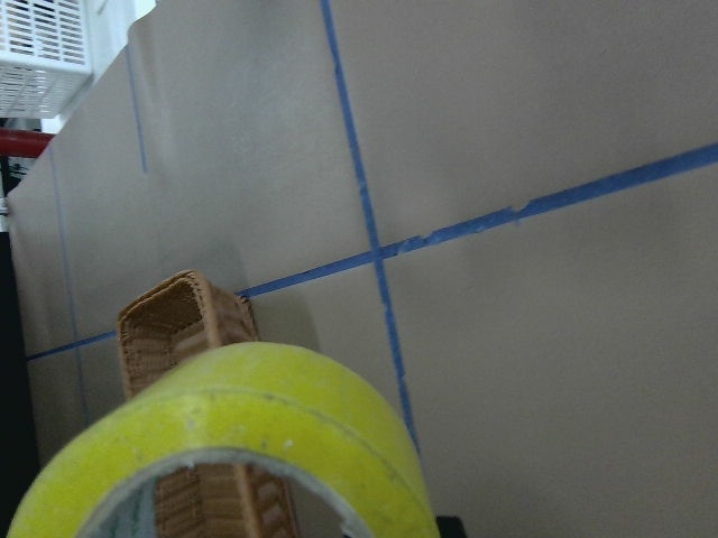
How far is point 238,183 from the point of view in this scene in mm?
602

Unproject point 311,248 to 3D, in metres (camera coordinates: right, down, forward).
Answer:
(-0.048, -0.019, 0.512)

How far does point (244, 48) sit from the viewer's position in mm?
576

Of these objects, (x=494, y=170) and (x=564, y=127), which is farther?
(x=494, y=170)

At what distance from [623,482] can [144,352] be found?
556 mm

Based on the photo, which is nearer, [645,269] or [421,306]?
[645,269]

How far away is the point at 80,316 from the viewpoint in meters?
1.03

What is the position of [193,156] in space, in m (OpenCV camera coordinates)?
(-0.218, -0.145, 0.678)

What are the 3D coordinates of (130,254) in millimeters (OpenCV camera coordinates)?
(-379, -20, 855)

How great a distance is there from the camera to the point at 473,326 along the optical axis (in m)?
0.38

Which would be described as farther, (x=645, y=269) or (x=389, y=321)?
(x=389, y=321)

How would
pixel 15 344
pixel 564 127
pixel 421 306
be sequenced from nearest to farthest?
pixel 564 127, pixel 421 306, pixel 15 344

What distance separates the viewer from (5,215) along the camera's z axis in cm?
132.3

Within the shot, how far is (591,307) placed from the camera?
1.037ft

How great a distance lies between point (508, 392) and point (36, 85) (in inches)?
47.08

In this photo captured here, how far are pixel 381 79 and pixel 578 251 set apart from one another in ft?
0.71

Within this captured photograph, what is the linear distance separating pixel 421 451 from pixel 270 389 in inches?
13.71

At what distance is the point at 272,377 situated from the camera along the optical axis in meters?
0.11

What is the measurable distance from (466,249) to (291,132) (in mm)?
240

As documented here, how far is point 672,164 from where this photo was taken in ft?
0.92

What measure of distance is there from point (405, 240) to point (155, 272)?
505 millimetres

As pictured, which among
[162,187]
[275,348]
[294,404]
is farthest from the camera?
[162,187]

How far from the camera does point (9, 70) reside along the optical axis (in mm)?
1040
